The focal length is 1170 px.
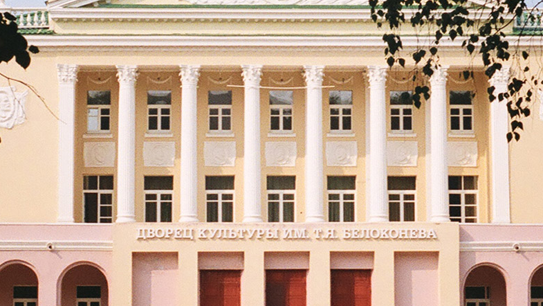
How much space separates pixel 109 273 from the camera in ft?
128

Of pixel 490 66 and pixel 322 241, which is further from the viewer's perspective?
pixel 322 241

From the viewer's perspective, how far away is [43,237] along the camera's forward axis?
3917cm

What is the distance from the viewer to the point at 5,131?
135 feet

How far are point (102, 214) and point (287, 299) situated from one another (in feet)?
25.0

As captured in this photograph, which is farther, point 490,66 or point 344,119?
point 344,119

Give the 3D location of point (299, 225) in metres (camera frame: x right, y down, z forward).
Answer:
(0.94, 2.42, 39.17)

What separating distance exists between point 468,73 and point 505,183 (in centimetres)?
404

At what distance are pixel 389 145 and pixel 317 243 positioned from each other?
541cm

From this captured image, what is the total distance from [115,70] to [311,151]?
751cm

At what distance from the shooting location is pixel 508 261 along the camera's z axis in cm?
3970

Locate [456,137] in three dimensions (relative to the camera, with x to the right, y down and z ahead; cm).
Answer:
(667, -56, 4275)

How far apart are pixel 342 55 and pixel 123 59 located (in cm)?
763

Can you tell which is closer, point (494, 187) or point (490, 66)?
point (490, 66)

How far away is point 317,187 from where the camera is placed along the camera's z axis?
40.8 m

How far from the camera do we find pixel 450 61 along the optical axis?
40.6m

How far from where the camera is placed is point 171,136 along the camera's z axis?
4236 centimetres

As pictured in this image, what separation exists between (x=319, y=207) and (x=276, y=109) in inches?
171

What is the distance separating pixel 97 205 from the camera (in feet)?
138

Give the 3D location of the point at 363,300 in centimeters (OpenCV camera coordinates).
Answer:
(311, 501, 3979)

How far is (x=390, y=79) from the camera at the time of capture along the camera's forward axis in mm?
42359
